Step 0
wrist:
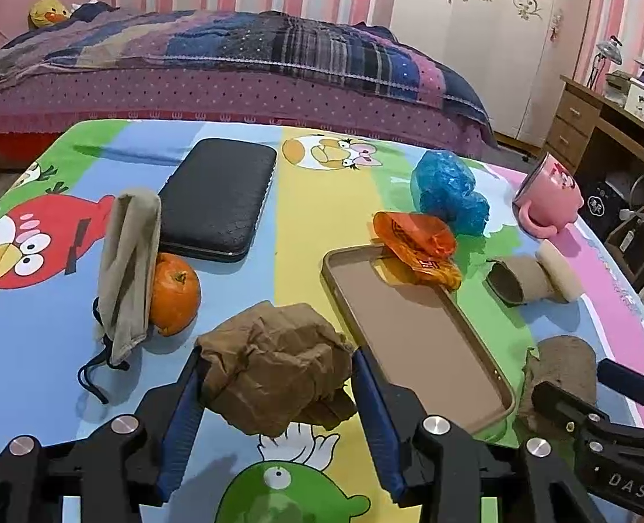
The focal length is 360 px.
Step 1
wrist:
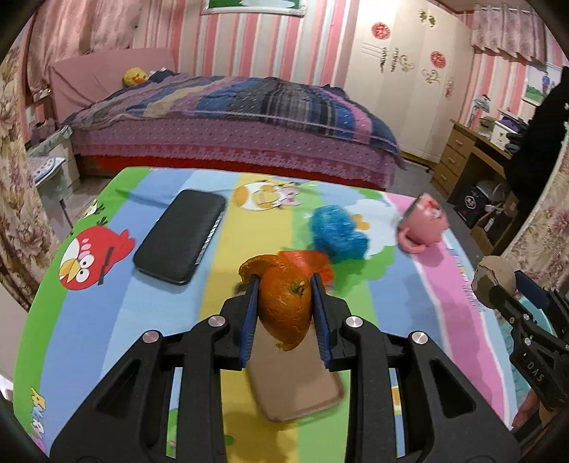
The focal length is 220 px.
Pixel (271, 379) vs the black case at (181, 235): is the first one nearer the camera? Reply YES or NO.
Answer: YES
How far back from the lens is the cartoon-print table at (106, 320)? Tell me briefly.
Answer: 16.2 cm, roughly.
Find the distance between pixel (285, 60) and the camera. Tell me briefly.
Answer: Around 219.2 cm.
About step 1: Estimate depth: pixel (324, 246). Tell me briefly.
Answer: 24.7 cm from the camera.
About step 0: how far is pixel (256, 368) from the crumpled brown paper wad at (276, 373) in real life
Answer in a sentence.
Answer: That's roughly 0.6 cm.
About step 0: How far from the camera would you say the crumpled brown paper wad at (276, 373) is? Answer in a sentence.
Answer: I'd estimate 10.0 cm.
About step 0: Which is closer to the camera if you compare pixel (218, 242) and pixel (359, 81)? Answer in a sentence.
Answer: That's pixel (218, 242).
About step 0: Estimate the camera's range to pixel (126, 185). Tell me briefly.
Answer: 28.0 cm from the camera.
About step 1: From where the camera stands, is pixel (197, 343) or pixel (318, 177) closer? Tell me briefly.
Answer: Should be pixel (197, 343).
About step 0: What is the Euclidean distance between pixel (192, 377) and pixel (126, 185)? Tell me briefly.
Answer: Estimated: 25.2 cm.
